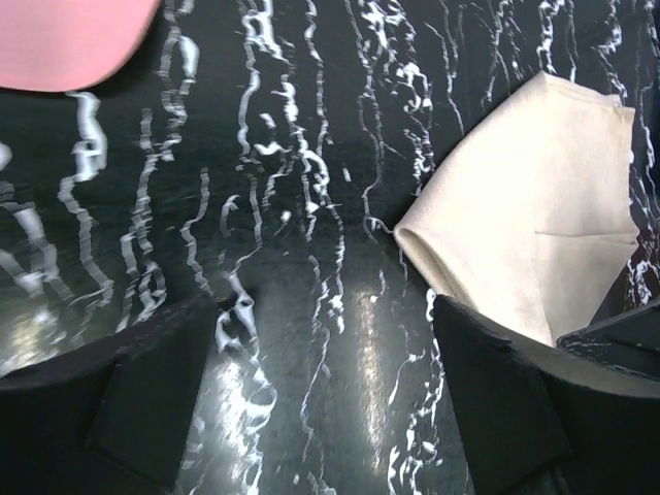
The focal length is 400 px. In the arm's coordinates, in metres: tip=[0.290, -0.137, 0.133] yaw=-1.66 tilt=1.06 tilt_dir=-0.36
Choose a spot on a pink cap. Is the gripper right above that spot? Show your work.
Pink cap: pixel (60, 45)
Where the gripper would land: (243, 303)
Gap right in the image ≈ -0.109 m
Gap up in the image ≈ 0.132 m
Image right, in the arm's axes = (cos(yaw), sin(yaw)) = (cos(-1.66), sin(-1.66)) = (-0.089, -0.996)
Image up, in the arm's axes = (-sin(yaw), cos(yaw)) = (0.996, -0.089)
Move = gap right × image right + gap up × image up = -0.109 × (-0.089, -0.996) + 0.132 × (0.996, -0.089) = (0.141, 0.097) m
Target = tip + move = (0.290, -0.137) + (0.141, 0.097) = (0.431, -0.040) m
Length of the move = √(0.141² + 0.097²) = 0.171 m
Lined up (within 0.02 m)? 0.171 ≥ 0.02, so no
